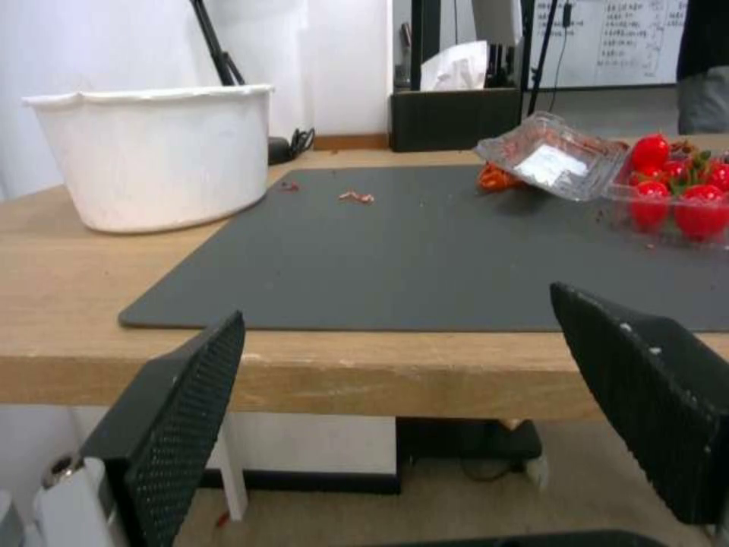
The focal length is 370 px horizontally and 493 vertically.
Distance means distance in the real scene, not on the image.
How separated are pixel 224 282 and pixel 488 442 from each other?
1099 mm

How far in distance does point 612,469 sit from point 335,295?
1262 mm

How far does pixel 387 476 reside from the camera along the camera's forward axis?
1.075 m

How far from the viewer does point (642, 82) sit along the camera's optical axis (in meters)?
2.338

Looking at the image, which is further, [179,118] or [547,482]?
[547,482]

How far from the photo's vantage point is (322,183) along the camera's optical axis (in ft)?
1.586

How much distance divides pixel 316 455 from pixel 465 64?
33.90 inches

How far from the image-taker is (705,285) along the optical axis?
215 mm

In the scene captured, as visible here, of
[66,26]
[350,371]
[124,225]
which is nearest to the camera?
[350,371]

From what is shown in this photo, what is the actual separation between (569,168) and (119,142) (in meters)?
0.412

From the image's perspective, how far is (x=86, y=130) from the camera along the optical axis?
0.972 feet

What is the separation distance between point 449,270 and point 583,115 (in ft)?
9.436

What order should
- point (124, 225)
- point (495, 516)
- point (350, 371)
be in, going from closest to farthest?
point (350, 371) < point (124, 225) < point (495, 516)

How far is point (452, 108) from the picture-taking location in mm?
654

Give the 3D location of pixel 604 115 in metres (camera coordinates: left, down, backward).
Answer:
(-1.676, -0.851, -2.543)

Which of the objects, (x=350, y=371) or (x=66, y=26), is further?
(x=66, y=26)

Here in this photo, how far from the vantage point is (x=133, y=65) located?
77.7 cm

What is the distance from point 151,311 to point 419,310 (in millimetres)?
155

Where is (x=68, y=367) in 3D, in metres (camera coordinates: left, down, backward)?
(0.148, 0.033, -0.185)

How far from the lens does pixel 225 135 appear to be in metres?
0.339

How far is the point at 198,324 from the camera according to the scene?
0.201 metres

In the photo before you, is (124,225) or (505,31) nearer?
(124,225)

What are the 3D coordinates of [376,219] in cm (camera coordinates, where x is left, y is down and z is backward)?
(-1.2, -4.2, -34.6)
